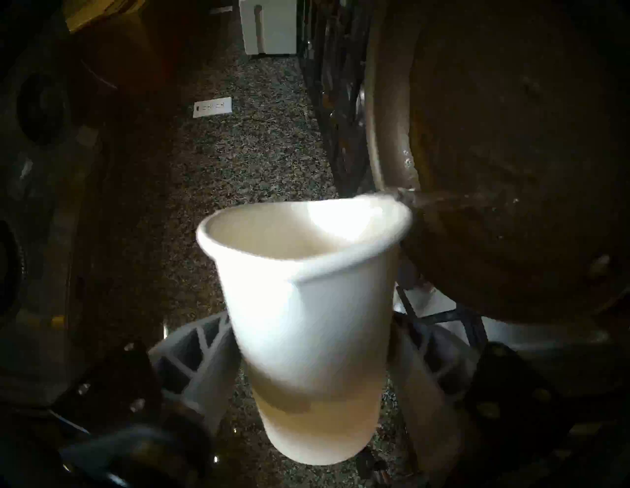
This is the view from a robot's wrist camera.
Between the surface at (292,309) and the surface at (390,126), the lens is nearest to the surface at (292,309).
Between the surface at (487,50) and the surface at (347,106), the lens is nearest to the surface at (487,50).
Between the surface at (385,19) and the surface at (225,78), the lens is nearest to the surface at (385,19).
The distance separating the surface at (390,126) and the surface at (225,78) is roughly 754 millimeters.
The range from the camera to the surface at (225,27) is 835 millimeters.
